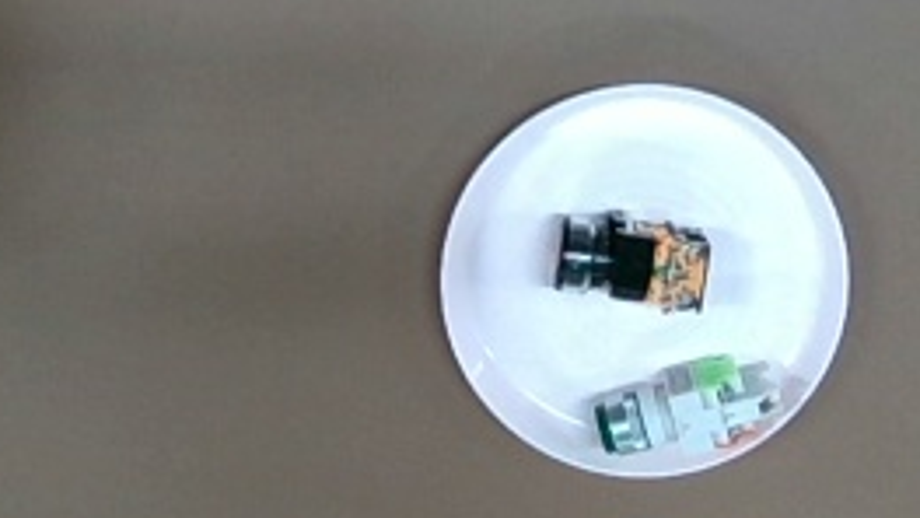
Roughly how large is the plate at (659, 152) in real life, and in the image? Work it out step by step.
Real size ≈ 18.5 cm
Edge pixels: (442, 281), (848, 281)
Size in pixels = 848 - 442 = 406 px
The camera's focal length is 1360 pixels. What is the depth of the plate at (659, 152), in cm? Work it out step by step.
Distance = focal length · real size / size in pixels = 1360 · 18.5 / 406 = 62.0 cm
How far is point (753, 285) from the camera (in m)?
0.624
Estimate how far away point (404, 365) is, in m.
0.640
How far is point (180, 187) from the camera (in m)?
0.631
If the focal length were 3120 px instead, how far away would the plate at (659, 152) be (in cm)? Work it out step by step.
Distance = focal length · real size / size in pixels = 3120 · 18.5 / 406 = 142.2 cm
